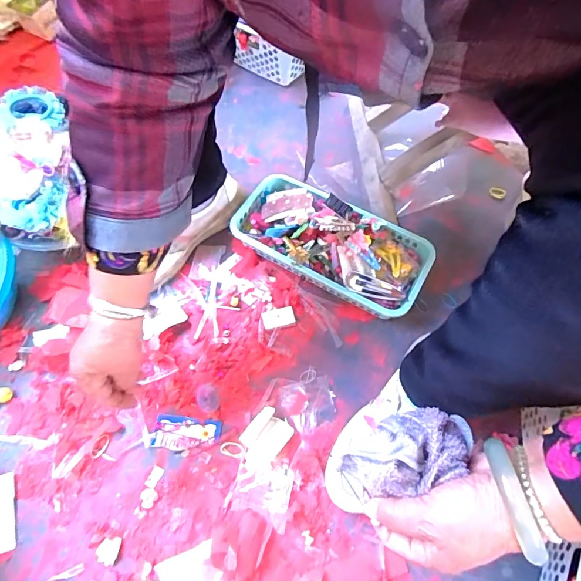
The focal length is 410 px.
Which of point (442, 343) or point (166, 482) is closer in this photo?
point (442, 343)

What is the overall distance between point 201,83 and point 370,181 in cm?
38.1

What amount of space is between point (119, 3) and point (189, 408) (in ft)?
1.362

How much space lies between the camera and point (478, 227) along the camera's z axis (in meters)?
0.634

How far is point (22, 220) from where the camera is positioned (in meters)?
0.500

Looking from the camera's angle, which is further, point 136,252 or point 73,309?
point 73,309

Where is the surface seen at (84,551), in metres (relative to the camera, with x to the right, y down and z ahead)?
(-0.223, 0.281, 0.443)

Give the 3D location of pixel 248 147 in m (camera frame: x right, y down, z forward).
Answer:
(-0.070, -0.240, 0.690)

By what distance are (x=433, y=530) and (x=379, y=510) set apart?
0.148 feet

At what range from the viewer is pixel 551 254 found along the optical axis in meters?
0.186

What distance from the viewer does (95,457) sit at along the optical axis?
482mm

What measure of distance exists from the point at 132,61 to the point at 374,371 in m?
0.419

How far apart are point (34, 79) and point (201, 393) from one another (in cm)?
71.4

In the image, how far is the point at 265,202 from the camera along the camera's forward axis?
1.973ft

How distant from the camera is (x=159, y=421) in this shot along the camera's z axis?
50.1 centimetres

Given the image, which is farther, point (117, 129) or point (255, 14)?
point (117, 129)

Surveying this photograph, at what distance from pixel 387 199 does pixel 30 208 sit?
1.560 ft

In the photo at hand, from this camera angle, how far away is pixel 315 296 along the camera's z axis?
570 mm

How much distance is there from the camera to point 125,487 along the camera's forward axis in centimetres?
47.1

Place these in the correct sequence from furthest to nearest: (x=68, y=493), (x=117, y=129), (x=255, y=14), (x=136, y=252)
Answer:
(x=68, y=493) > (x=136, y=252) > (x=117, y=129) > (x=255, y=14)

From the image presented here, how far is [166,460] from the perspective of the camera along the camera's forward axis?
0.483 metres

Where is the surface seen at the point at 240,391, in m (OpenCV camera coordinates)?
(-0.063, 0.126, 0.516)

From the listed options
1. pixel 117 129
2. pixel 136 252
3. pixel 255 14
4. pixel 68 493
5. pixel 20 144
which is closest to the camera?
pixel 255 14
